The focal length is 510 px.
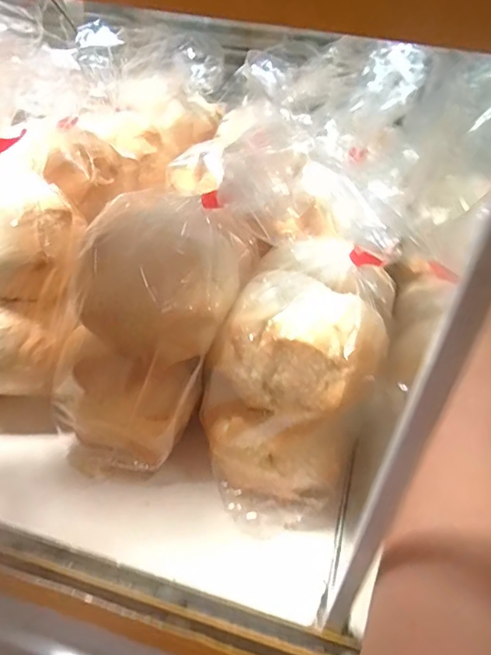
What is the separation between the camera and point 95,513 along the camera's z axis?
0.271 m

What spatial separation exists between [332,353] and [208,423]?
3.28 inches

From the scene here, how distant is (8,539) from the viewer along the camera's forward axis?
0.243 m

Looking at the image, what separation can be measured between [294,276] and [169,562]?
15.3 cm

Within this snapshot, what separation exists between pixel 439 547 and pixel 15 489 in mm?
219

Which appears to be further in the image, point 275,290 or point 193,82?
point 193,82

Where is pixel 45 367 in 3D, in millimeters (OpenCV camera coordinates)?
(-113, 22, 289)

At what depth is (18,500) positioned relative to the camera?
274mm

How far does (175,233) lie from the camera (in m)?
0.238

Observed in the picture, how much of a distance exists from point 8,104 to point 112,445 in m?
0.202

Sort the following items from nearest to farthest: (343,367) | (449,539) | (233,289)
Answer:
1. (449,539)
2. (343,367)
3. (233,289)

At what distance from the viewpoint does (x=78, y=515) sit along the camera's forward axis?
0.886ft

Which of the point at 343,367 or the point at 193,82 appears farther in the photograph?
the point at 193,82

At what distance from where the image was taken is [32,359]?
0.924ft

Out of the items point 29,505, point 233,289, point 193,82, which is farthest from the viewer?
point 193,82

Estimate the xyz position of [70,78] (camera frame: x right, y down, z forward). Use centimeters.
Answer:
(-10.6, -15.2, 31.2)

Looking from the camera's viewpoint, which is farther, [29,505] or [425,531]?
[29,505]

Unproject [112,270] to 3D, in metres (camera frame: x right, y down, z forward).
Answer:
(-0.061, -0.026, 0.234)

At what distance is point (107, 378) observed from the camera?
0.259m

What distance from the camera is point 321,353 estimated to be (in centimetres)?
22.1

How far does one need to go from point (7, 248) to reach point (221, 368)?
12.8cm

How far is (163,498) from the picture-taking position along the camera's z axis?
28.1 centimetres

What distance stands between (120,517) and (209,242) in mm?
151
